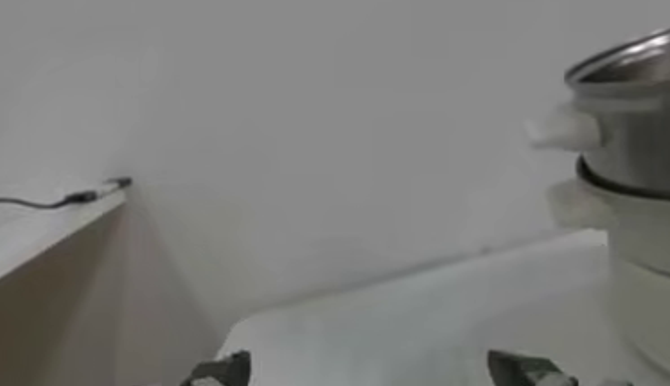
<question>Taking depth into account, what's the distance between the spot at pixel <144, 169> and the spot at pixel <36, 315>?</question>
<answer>27.7 cm</answer>
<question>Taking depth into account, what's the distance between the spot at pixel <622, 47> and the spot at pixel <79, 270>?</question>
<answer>70.2 cm</answer>
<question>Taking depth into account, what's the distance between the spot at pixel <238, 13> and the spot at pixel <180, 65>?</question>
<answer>9.5 cm</answer>
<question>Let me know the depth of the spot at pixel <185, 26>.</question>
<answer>71.3 cm</answer>
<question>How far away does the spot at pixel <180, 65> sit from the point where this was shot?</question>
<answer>72.5 cm</answer>
